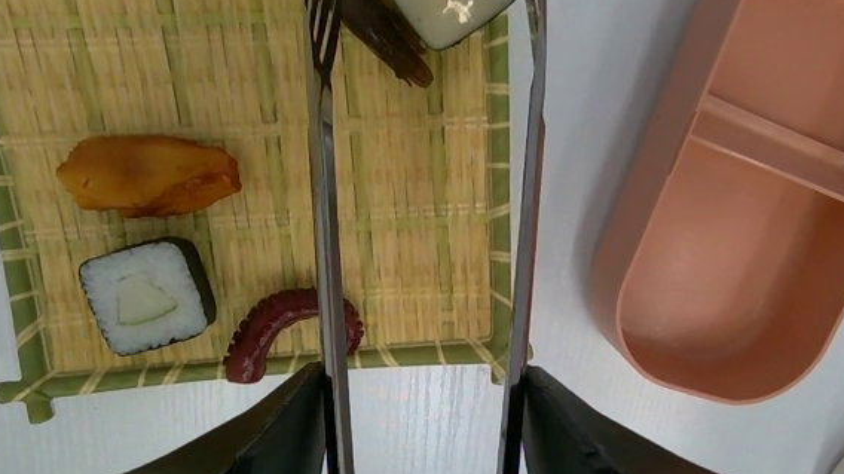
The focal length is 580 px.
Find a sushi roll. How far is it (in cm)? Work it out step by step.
Pixel: (146, 290)
Edge pixels: (132, 245), (166, 345)
Span in the image = sqrt((166 - 132)^2 + (345 - 245)^2) = 106 px
Real span ≈ 4.1 cm
Depth = focal length * real span / span in the image = 580 * 4.1 / 106 = 22.4 cm
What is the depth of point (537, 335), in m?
0.281
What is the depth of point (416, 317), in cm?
26.2
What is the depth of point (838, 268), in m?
0.252
